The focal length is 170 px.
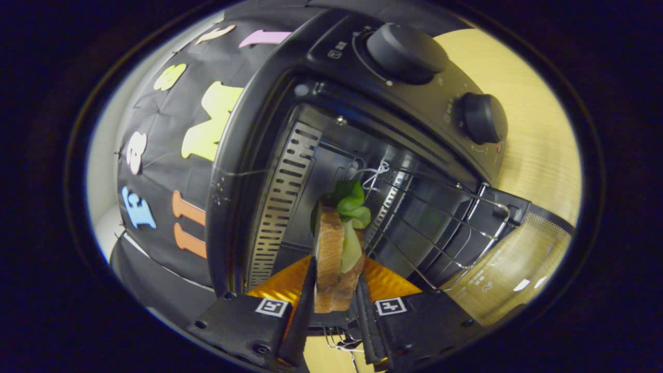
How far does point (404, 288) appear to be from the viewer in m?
0.082

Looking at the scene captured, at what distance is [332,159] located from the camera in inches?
12.00

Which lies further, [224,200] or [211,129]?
[211,129]

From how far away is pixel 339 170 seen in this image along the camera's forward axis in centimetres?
31.0

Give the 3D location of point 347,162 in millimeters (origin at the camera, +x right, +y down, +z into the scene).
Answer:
(21, -64, 305)

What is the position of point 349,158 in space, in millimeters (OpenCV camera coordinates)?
(25, -73, 302)

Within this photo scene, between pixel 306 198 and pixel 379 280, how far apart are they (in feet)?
0.817

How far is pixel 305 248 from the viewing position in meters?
0.326

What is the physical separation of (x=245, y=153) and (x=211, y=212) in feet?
0.119

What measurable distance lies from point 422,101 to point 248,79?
67.2 centimetres

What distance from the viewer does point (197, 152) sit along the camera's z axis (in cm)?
46.9

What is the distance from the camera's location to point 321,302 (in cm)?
10.0

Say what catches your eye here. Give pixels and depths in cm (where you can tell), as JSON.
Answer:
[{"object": "sandwich", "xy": [336, 259], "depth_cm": 10.5}, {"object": "toaster oven", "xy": [269, 129]}, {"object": "wire rack", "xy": [440, 223]}, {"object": "orange reflective floor plate", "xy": [386, 282], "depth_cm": 9.2}]

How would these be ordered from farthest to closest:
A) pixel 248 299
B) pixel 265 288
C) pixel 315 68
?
pixel 265 288 > pixel 248 299 > pixel 315 68

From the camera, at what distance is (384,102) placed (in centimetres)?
5.1

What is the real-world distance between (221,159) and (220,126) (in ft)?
1.967

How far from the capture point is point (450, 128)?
2.20 inches

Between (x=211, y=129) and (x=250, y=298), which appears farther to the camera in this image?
(x=211, y=129)
